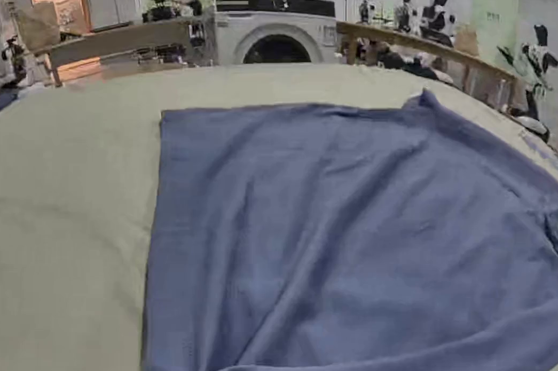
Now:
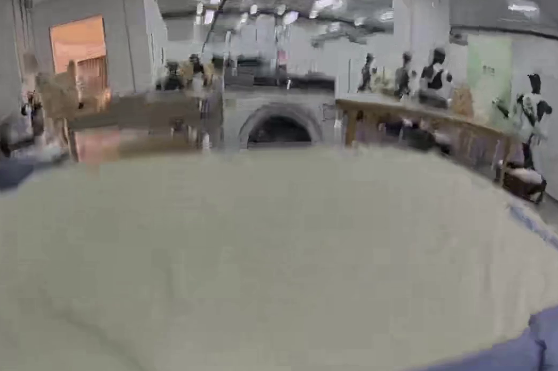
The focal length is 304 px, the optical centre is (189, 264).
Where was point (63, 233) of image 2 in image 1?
[45, 139]
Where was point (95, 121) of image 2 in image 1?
[79, 50]
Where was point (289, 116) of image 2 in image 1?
[287, 36]
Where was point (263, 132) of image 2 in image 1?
[259, 55]
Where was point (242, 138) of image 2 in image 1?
[237, 58]
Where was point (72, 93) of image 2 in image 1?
[54, 26]
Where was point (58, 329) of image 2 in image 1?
[33, 223]
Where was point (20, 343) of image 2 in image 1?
out of view
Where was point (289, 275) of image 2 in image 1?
[307, 156]
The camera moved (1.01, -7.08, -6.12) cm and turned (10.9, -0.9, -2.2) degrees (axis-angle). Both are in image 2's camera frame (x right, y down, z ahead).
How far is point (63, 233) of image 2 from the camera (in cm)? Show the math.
Same point in image 1: (45, 139)
Lens distortion: too large to triangulate
Estimated depth ≈ 54.5 cm
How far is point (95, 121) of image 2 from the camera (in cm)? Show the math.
Same point in image 1: (79, 50)
Lens distortion: too large to triangulate
Estimated depth ≈ 143.2 cm
